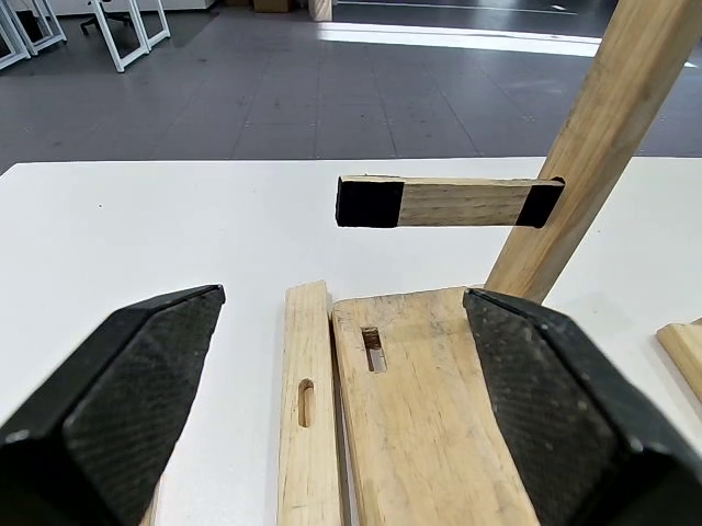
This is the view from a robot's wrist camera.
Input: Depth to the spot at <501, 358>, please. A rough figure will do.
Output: Looks like 8 centimetres.
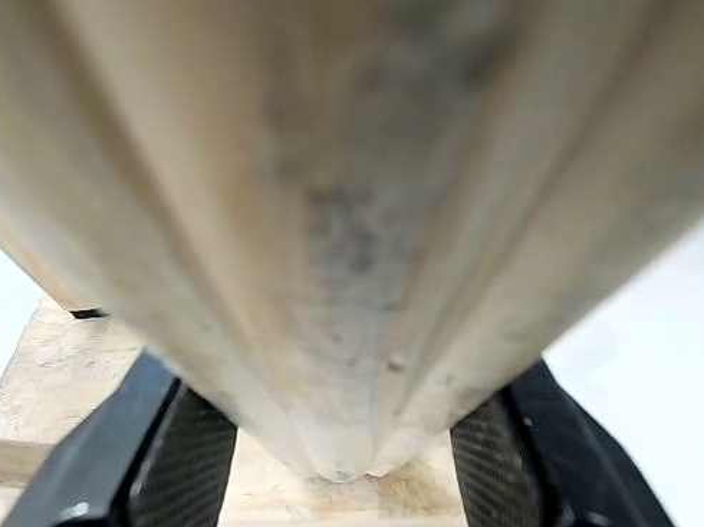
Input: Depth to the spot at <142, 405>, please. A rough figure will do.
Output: Looks like 6 centimetres.
